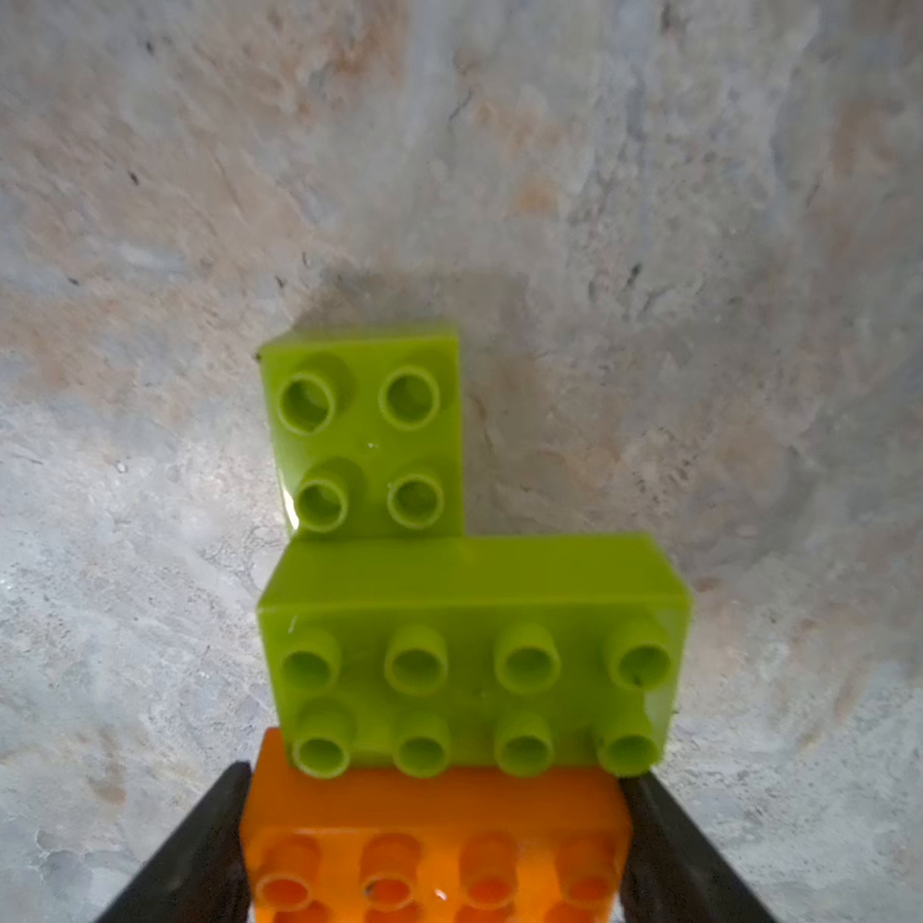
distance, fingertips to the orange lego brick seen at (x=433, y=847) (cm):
1.7
